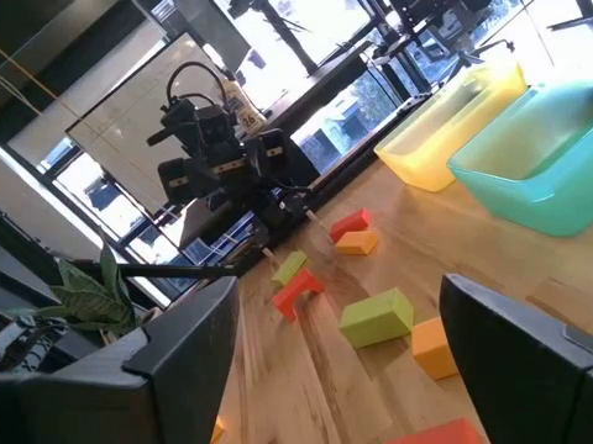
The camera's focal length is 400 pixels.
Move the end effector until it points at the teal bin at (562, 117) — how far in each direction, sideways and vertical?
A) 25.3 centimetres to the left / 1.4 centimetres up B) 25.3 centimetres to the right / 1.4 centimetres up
B
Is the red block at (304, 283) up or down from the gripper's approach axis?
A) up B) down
B
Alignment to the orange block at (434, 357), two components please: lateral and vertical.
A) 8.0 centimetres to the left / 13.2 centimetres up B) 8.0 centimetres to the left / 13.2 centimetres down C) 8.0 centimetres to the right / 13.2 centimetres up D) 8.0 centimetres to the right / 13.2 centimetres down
D
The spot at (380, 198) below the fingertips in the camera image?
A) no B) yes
A
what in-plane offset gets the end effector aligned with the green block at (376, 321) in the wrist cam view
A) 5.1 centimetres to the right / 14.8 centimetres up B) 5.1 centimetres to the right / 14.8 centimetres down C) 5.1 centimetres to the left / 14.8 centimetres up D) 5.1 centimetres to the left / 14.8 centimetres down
B
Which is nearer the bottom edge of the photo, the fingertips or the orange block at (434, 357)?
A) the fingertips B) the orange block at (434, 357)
B
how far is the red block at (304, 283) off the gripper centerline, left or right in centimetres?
1.3 centimetres to the left
